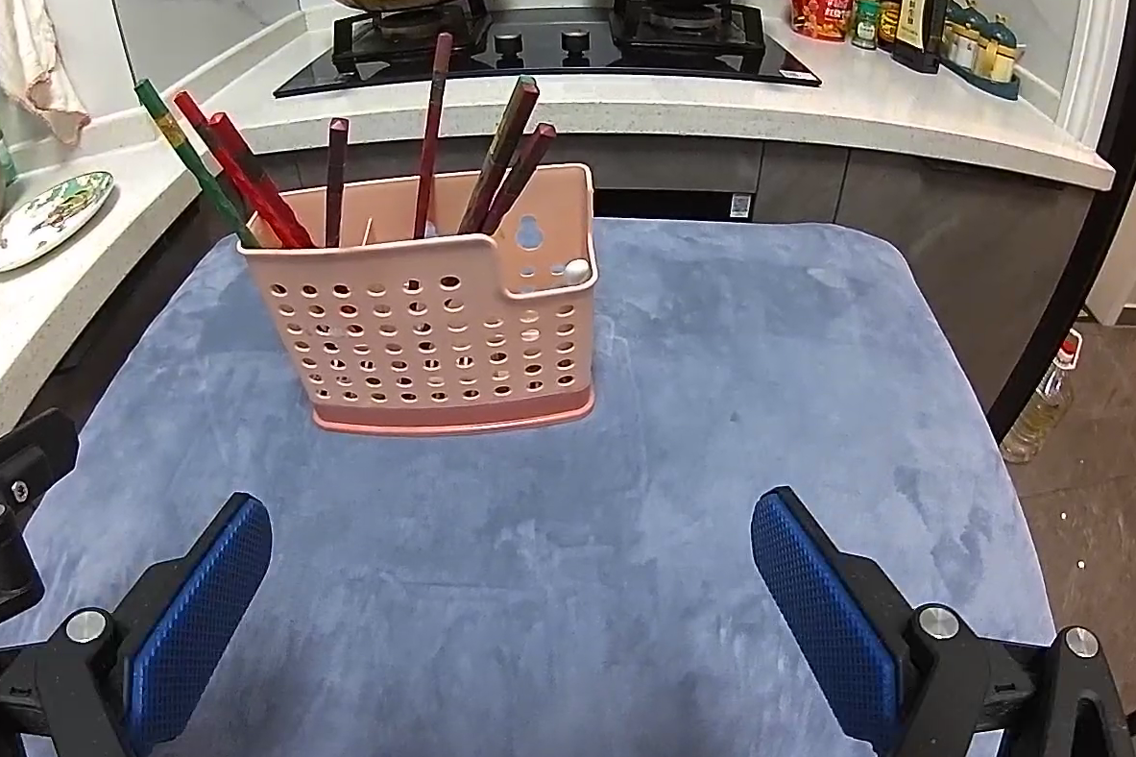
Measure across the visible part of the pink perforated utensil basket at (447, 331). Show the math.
True size ≈ 17.7 cm
Opposite edges: (272, 318), (592, 292)
Size in the image = √((592 − 272)² + (318 − 292)²) = 321 px
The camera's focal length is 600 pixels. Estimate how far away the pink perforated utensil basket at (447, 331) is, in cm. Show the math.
Distance from the camera = focal length × true size ÷ size in the image = 600 × 17.7 ÷ 321 = 33.1 cm
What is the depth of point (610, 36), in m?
0.834
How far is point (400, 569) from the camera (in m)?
0.304
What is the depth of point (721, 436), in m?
0.352
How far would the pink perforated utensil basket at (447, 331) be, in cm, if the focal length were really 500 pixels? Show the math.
Distance from the camera = focal length × true size ÷ size in the image = 500 × 17.7 ÷ 321 = 27.6 cm
